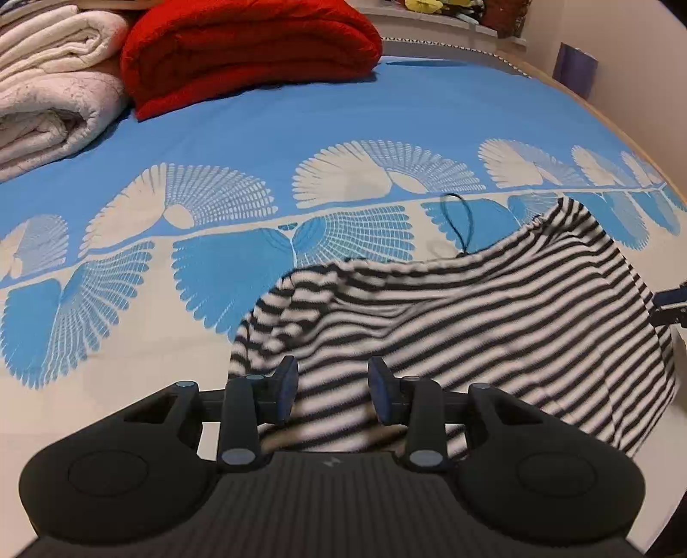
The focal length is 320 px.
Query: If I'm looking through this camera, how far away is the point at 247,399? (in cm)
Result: 8.7 centimetres.
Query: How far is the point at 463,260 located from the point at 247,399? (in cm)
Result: 27.5 centimetres.
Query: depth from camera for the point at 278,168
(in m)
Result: 0.411 metres.
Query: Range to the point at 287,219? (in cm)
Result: 35.3 centimetres.
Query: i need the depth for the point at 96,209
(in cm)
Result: 35.9 centimetres.
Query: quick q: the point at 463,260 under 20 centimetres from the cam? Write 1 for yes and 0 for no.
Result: 0
